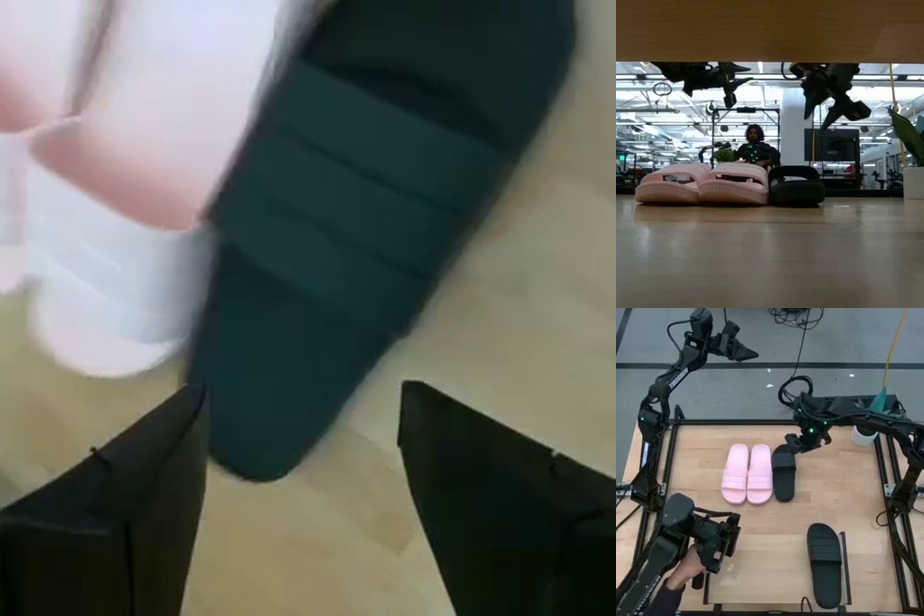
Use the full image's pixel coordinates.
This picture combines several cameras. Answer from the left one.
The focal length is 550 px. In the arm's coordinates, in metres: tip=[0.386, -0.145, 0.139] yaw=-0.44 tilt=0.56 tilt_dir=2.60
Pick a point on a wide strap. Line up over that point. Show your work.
Wide strap: at (363, 166)
Where the gripper would land: (426, 300)
Gap right in the picture ≈ -0.024 m
Gap up in the picture ≈ 0.042 m
Picture right, in the arm's axes = (cos(yaw), sin(yaw)) = (cos(-0.44), sin(-0.44)) = (0.905, -0.426)
Picture up, in the arm's axes = (-sin(yaw), cos(yaw)) = (0.426, 0.905)
Move = gap right × picture right + gap up × picture up = -0.024 × (0.905, -0.426) + 0.042 × (0.426, 0.905) = (-0.004, 0.048) m
Goal = tip + move = (0.386, -0.145) + (-0.004, 0.048) = (0.382, -0.097) m
Distance to move = √((-0.004)² + 0.048²) = 0.048 m
Already lined up (within 0.02 m)? 0.048 ≥ 0.02, so no
